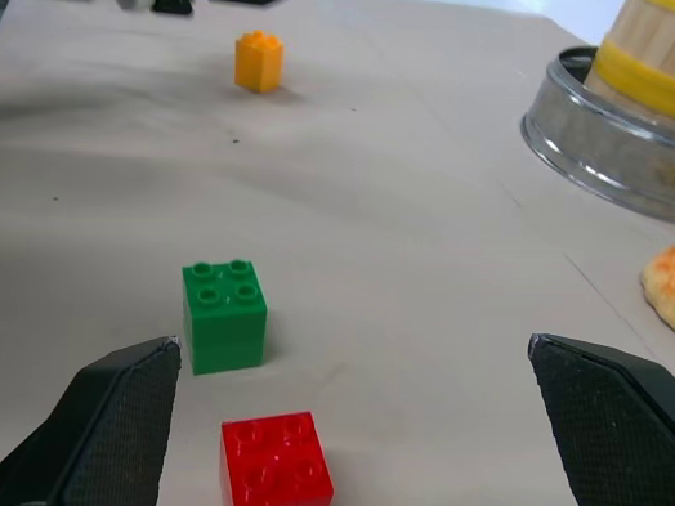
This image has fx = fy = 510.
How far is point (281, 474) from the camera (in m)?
0.157
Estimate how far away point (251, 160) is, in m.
0.354
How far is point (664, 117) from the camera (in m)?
0.390
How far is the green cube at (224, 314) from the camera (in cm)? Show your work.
Actual span ≈ 4.6 cm
Edges: (221, 264), (229, 369)
Apparent span = √((229 - 221)² + (369 - 264)²) = 105 px
Distance from the camera = focal length × actual span / apparent span = 510 × 4.6 / 105 = 22.3 cm
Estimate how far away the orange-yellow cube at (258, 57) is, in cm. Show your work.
Actual span ≈ 4.7 cm
Edges: (257, 91), (260, 31)
Apparent span = √((260 - 257)² + (91 - 31)²) = 60 px
Distance from the camera = focal length × actual span / apparent span = 510 × 4.7 / 60 = 40.0 cm
